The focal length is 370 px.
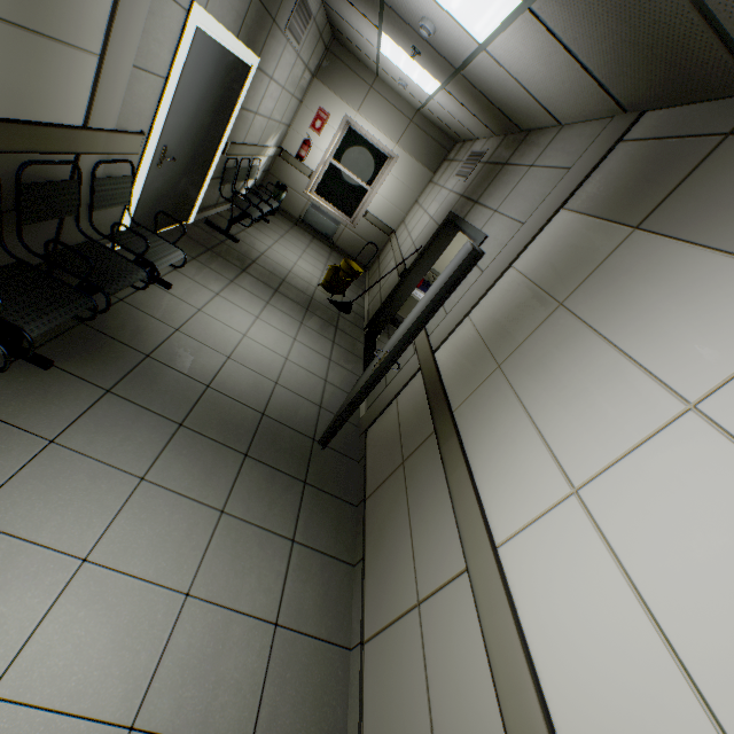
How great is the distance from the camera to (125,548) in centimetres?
184

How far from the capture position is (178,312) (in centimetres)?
352

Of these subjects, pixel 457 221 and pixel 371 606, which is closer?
pixel 371 606

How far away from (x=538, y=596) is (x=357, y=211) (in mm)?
8446

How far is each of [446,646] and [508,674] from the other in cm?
39

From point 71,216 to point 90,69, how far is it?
0.94m

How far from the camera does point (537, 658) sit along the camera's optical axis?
1.26 metres

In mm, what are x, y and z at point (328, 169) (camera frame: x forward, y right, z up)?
(8078, -846, 4355)

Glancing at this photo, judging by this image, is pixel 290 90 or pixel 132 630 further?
pixel 290 90

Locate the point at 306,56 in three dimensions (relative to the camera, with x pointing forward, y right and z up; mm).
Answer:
(6027, -989, 5095)

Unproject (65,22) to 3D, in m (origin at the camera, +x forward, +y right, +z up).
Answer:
(1.94, -1.59, 1.82)

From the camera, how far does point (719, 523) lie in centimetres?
104

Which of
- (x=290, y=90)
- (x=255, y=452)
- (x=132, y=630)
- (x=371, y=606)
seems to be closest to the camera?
(x=132, y=630)

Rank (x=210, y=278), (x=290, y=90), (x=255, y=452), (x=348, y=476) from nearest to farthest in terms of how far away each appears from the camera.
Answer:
1. (x=255, y=452)
2. (x=348, y=476)
3. (x=210, y=278)
4. (x=290, y=90)

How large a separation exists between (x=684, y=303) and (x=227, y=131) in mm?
5156

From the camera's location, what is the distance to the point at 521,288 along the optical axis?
257cm

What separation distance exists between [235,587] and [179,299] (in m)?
2.77

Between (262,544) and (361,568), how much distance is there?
69 cm

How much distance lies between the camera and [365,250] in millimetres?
8805

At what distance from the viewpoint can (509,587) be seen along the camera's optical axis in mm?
1485

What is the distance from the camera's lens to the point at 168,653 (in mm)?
1645

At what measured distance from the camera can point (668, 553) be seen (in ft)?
3.61

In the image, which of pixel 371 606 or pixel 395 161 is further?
pixel 395 161
